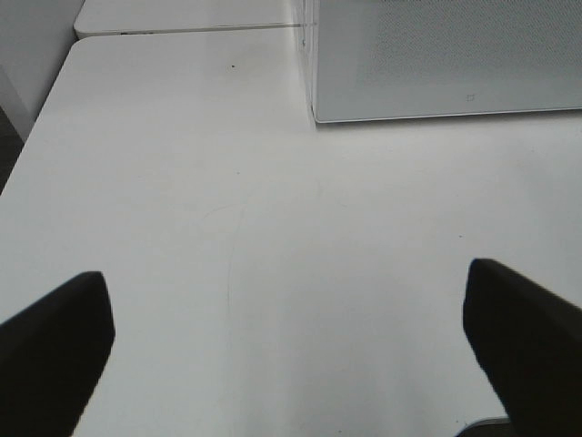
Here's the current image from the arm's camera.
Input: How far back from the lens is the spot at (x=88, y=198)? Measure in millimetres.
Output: 476 millimetres
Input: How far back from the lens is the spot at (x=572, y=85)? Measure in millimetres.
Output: 505 millimetres
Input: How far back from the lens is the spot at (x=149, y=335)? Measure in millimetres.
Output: 374 millimetres
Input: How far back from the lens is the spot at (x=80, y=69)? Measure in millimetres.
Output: 638 millimetres
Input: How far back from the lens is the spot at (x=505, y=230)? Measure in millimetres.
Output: 436 millimetres
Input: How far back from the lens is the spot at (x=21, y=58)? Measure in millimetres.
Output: 559 millimetres
